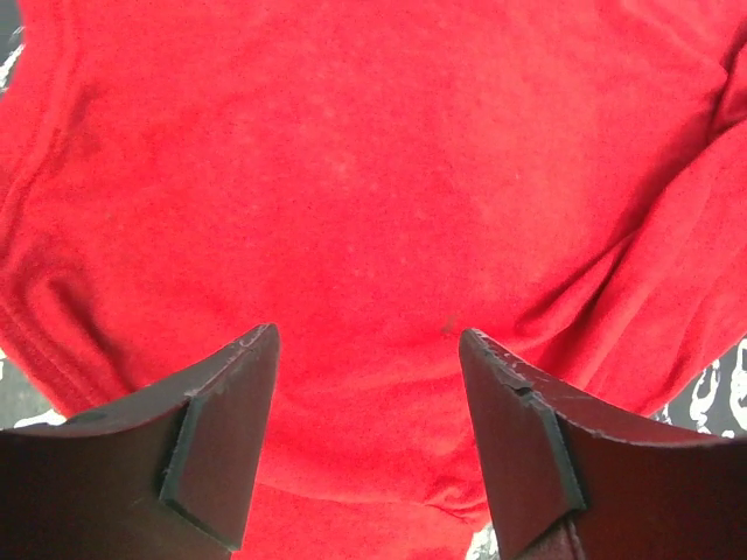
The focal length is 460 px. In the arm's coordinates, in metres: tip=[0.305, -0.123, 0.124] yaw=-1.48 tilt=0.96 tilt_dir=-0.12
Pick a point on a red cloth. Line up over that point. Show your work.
Red cloth: at (375, 177)
Where the gripper would land: (315, 329)
Gap right in the image: about 0.033 m
Gap up in the image: about 0.088 m
Image right, in the arm's axes = (cos(yaw), sin(yaw)) = (cos(-1.48), sin(-1.48)) = (0.091, -0.996)
Image up, in the arm's axes = (-sin(yaw), cos(yaw)) = (0.996, 0.091)
Move = gap right * image right + gap up * image up = 0.033 * (0.091, -0.996) + 0.088 * (0.996, 0.091) = (0.091, -0.025) m
New position = tip + move = (0.305, -0.123) + (0.091, -0.025) = (0.396, -0.148) m
Distance to move = sqrt(0.091^2 + (-0.025)^2) = 0.094 m
Lined up before moving (within 0.02 m)? 0.094 >= 0.02, so no
